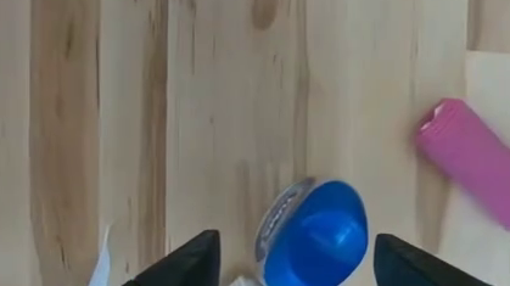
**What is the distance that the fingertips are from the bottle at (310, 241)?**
8.5 centimetres

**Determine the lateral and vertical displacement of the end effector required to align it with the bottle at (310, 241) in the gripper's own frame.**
right: 1.0 centimetres; down: 3.7 centimetres

